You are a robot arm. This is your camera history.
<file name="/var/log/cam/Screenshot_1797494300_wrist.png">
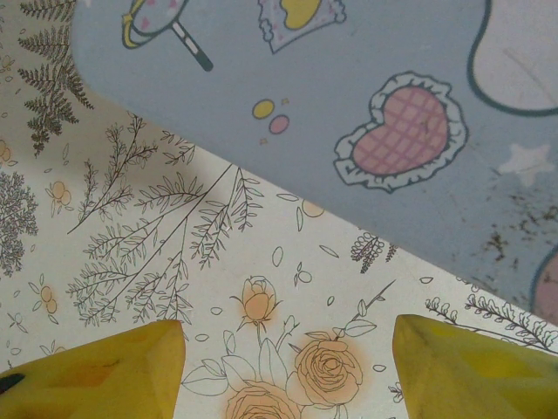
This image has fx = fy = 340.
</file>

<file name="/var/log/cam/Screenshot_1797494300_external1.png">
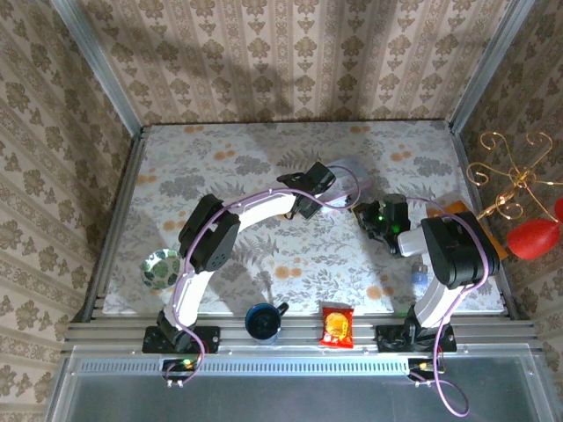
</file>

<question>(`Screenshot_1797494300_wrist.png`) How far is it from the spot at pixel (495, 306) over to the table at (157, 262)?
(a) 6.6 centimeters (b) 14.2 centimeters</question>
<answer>b</answer>
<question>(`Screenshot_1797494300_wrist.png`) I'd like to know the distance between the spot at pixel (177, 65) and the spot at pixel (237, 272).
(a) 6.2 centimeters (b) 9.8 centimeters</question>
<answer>b</answer>
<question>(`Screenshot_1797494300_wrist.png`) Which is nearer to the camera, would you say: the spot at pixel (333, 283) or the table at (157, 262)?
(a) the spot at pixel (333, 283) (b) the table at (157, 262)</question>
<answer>a</answer>
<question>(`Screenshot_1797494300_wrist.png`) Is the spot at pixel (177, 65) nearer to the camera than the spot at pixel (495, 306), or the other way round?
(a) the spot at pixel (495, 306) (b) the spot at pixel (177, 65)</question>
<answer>b</answer>
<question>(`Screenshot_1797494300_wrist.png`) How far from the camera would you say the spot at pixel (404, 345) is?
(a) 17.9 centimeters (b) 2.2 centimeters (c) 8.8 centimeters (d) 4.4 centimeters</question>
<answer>c</answer>
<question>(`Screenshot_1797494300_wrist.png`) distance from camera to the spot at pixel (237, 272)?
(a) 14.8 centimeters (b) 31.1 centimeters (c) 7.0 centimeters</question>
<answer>a</answer>
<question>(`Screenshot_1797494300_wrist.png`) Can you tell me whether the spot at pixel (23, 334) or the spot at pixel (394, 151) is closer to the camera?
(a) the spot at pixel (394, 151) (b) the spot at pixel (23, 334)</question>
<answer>a</answer>
